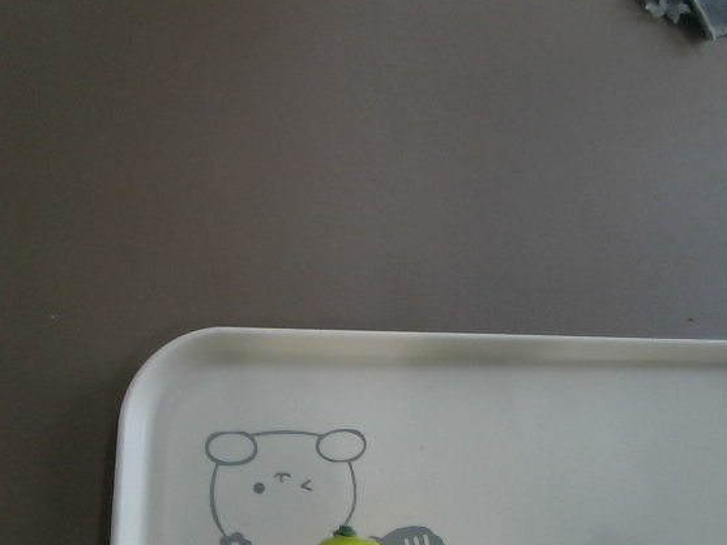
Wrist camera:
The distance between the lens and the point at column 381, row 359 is 0.24 m.
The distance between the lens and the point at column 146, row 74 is 0.27 m.
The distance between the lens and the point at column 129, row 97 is 0.26 m.
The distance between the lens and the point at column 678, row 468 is 0.26 m.
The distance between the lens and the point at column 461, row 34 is 0.32 m.
